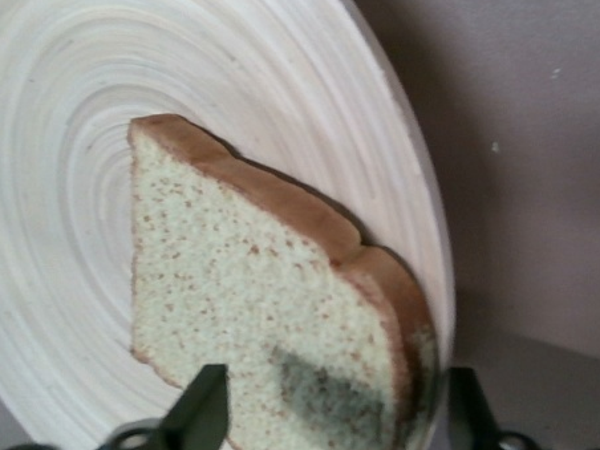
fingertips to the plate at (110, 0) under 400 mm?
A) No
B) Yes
B

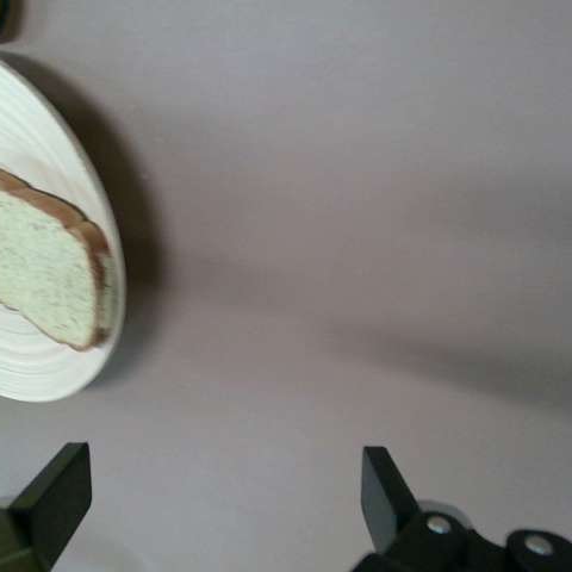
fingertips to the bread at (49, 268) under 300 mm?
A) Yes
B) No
A

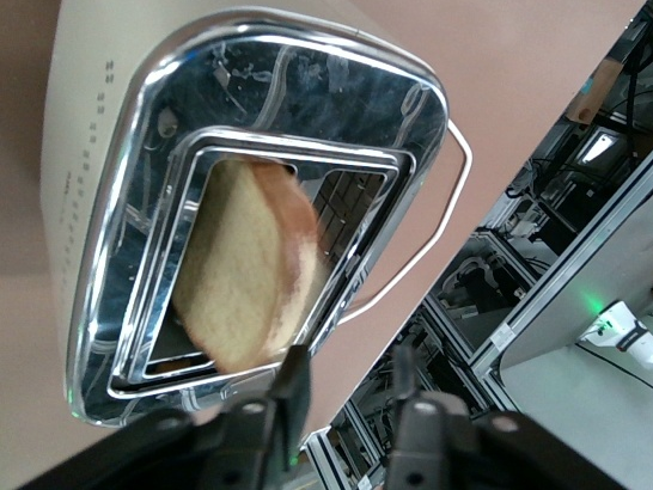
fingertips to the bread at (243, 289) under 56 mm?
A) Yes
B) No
B

